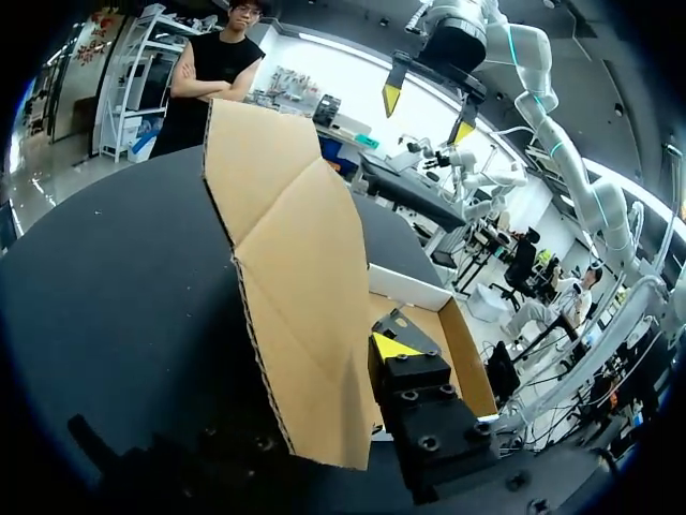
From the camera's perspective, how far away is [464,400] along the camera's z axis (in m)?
0.19

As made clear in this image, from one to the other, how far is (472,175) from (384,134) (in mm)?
3431

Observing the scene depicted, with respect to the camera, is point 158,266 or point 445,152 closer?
point 158,266

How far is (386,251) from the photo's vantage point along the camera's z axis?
1.381ft

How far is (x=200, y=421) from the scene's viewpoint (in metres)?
0.10

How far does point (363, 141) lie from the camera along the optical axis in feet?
13.35

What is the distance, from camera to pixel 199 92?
676mm

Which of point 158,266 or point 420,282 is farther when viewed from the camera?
point 420,282

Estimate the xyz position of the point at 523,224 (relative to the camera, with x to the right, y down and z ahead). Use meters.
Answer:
(4.830, -0.740, 4.693)

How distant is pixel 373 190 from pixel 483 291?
1.70 m

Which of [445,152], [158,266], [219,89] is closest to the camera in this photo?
[158,266]

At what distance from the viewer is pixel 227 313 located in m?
0.18

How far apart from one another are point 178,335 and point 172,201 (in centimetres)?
23.2

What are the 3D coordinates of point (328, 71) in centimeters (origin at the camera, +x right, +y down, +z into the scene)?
(-32.5, -360.5, 345.5)

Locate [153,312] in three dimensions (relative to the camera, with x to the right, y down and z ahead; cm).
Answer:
(-16.4, 5.2, 13.8)

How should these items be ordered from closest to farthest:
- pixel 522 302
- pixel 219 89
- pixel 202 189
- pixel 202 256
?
1. pixel 202 256
2. pixel 202 189
3. pixel 219 89
4. pixel 522 302

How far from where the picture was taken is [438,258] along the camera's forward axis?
1.78 m

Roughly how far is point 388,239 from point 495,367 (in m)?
0.93

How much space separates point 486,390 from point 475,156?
4.673ft

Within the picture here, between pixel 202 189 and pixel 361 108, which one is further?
pixel 361 108

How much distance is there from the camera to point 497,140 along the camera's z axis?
3.89 meters

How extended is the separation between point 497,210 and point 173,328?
6.389ft

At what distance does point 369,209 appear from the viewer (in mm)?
586
